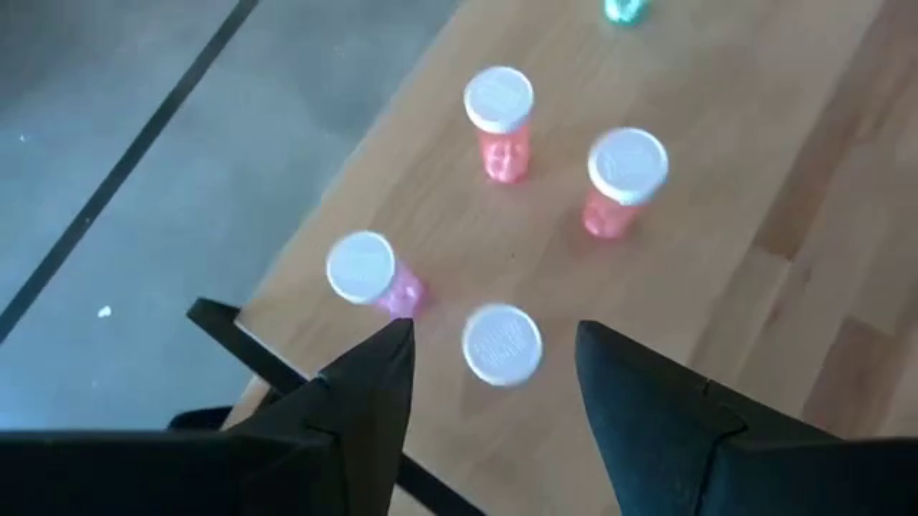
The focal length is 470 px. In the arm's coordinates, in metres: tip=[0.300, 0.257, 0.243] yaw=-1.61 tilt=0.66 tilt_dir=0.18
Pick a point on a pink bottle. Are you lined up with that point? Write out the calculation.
Pink bottle: pixel (498, 91)
Spot straight below the gripper: (517, 360)
Error right in the picture ~ -0.003 m
Error up in the picture ~ 0.103 m
Picture right, in the arm's axes = (cos(yaw), sin(yaw)) = (cos(-1.61), sin(-1.61)) = (-0.039, -0.999)
Picture up, in the arm's axes = (-sin(yaw), cos(yaw)) = (0.999, -0.039)
Move = error right * picture right + error up * picture up = -0.003 * (-0.039, -0.999) + 0.103 * (0.999, -0.039) = (0.103, -0.001) m
Target = tip + move = (0.300, 0.257) + (0.103, -0.001) = (0.403, 0.256) m
Distance to move = sqrt(0.103**2 + (-0.001)**2) = 0.103 m
Lined up (within 0.02 m)? 0.103 >= 0.02, so no
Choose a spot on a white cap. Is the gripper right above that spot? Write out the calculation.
White cap: pixel (628, 162)
Spot straight below the gripper: (517, 360)
Error right in the picture ~ 0.043 m
Error up in the picture ~ 0.069 m
Picture right, in the arm's axes = (cos(yaw), sin(yaw)) = (cos(-1.61), sin(-1.61)) = (-0.039, -0.999)
Picture up, in the arm's axes = (-sin(yaw), cos(yaw)) = (0.999, -0.039)
Move = error right * picture right + error up * picture up = 0.043 * (-0.039, -0.999) + 0.069 * (0.999, -0.039) = (0.067, -0.046) m
Target = tip + move = (0.300, 0.257) + (0.067, -0.046) = (0.367, 0.211) m
Distance to move = sqrt(0.067**2 + (-0.046)**2) = 0.081 m
Lined up (within 0.02 m)? 0.081 >= 0.02, so no
